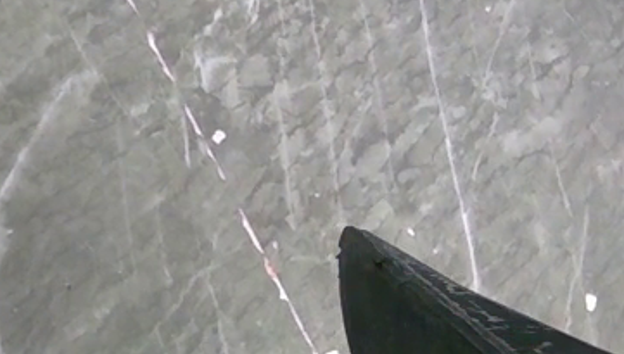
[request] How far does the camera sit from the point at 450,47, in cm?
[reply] 46.1 cm
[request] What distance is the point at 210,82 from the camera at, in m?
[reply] 0.378 m
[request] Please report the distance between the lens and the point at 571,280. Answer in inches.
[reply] 18.5 in
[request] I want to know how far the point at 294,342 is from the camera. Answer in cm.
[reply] 37.5 cm
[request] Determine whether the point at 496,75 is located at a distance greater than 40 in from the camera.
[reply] No
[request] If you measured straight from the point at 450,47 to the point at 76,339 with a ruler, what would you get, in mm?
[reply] 274 mm
